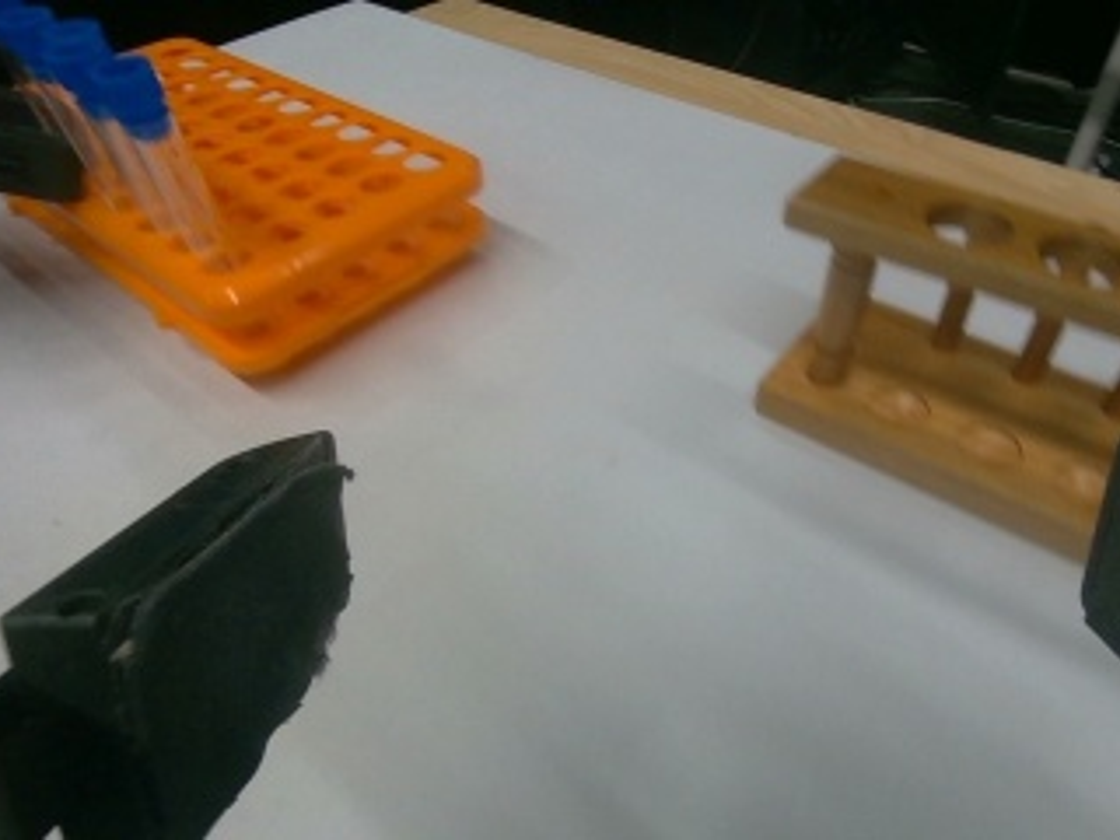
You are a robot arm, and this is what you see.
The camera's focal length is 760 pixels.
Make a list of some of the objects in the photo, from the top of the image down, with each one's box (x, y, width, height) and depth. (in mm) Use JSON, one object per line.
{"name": "orange test tube rack", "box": [10, 38, 476, 336], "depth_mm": 294}
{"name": "blue-capped test tube", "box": [91, 56, 140, 210], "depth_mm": 223}

